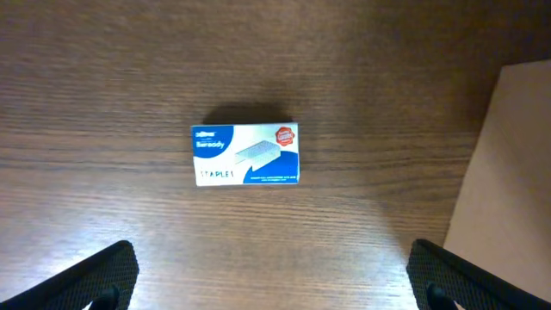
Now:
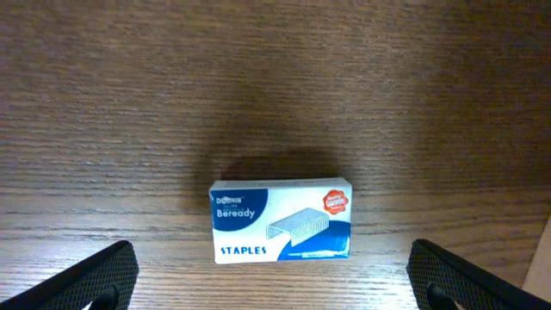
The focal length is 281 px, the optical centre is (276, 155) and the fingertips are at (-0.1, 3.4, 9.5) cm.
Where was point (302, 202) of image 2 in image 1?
[259, 136]
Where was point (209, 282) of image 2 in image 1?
[195, 206]
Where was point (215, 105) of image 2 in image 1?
[197, 66]
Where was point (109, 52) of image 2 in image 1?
[119, 27]
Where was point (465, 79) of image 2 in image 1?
[393, 43]
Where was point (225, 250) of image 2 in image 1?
[204, 173]
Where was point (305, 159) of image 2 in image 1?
[267, 108]
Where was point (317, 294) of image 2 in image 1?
[280, 219]
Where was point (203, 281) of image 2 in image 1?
[191, 206]
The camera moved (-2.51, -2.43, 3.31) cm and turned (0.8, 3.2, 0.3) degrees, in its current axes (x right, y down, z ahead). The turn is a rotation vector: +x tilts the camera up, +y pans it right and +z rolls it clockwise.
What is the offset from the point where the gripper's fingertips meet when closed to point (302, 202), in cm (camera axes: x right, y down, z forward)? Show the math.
Same point in image 1: (259, 136)
Lens distortion: small
Without the rotation = (259, 136) rotated by (-0.8, -3.2, -0.3) degrees = (243, 140)
Shift in y = 140 - 202 = -62 px
Pixels from centre = 140 - 155 = -15 px
Depth = (focal length * move down - pixels from centre * move ahead) / shift = (281 * (-2.43) - (-15) * 3.31) / (-62) = (-682.83 - (-49.65)) / (-62) = -633.18 / (-62) = 10.2 cm
Right of the camera = (x - centre x) * depth / focal length = (302 - 276) * 10.2 / 281 = 0.9 cm
Down from the camera = (y - centre y) * depth / focal length = (202 - 155) * 10.2 / 281 = 1.7 cm
Offset = (right, down, depth) - fingertips = (0.9, 1.7, 10.2) - (-0.1, 3.4, 9.5) = (1.0, -1.7, 0.7) cm
Would the fingertips close on that exact spot? maybe
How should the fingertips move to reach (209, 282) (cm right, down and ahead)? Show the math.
Same point in image 1: (195, 206)
Lens distortion: small
Without the rotation = (195, 206) rotated by (-0.8, -3.2, -0.3) degrees = (178, 211)
Shift in y = 211 - 282 = -71 px
Pixels from centre = 211 - 155 = 56 px
Depth = (focal length * move down - pixels from centre * move ahead) / shift = (281 * (-2.43) - 56 * 3.31) / (-71) = (-682.83 - 185.36) / (-71) = -868.19 / (-71) = 12.2 cm
Right of the camera = (x - centre x) * depth / focal length = (209 - 276) * 12.2 / 281 = -2.9 cm
Down from the camera = (y - centre y) * depth / focal length = (282 - 155) * 12.2 / 281 = 5.5 cm
Offset = (right, down, depth) - fingertips = (-2.9, 5.5, 12.2) - (-0.1, 3.4, 9.5) = (-2.8, 2.1, 2.7) cm
Would the fingertips close on that exact spot? no
